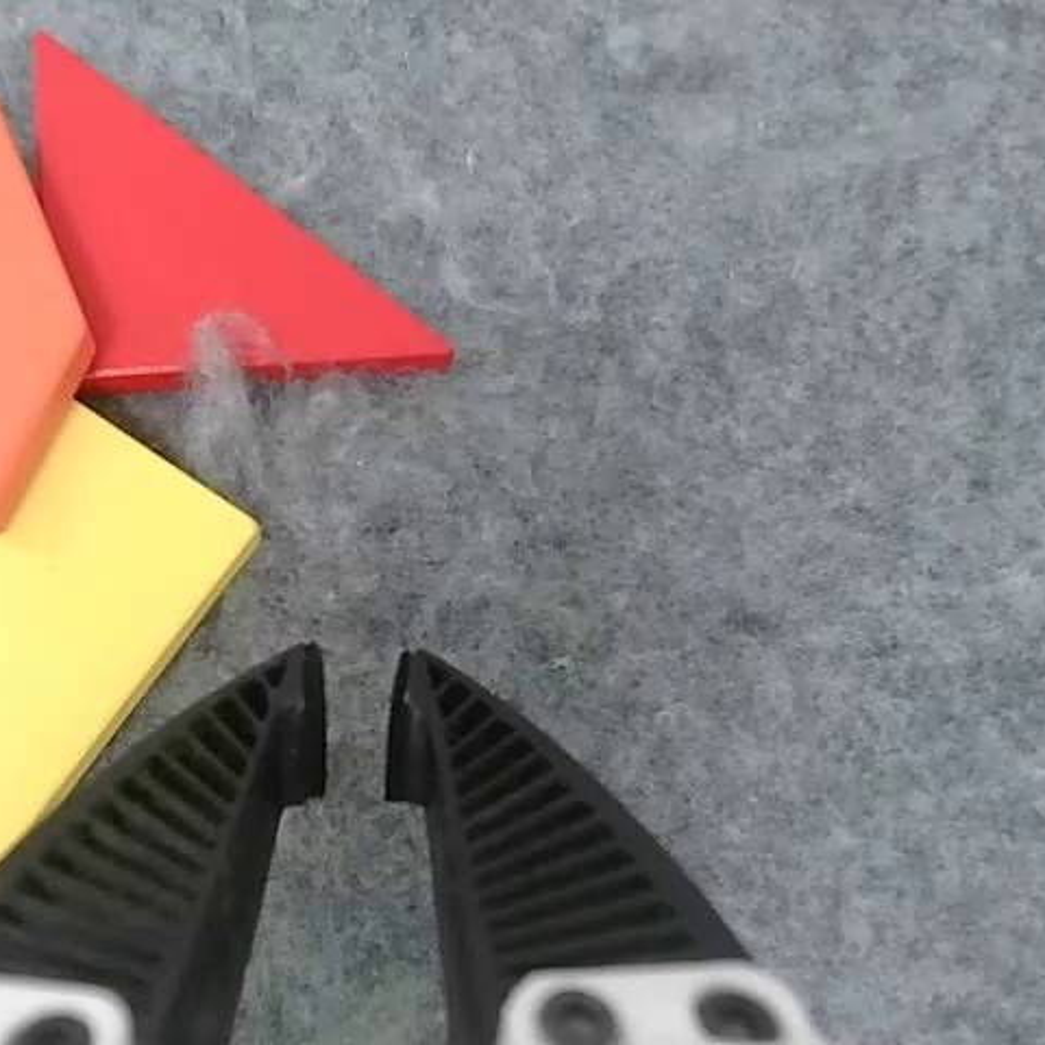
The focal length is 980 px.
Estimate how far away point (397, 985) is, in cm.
14.6
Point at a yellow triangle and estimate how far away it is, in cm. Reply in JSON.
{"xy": [62, 610], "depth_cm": 14.6}
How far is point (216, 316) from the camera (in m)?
0.165
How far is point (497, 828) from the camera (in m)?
0.102
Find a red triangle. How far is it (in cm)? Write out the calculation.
Position in the image: (168, 244)
Edges: (93, 391), (250, 190)
Apparent size = √((250 - 93)² + (391 - 190)²) = 255 px
Actual size ≈ 4.5 cm
Distance from the camera = focal length × actual size / apparent size = 980 × 4.5 / 255 = 17.3 cm
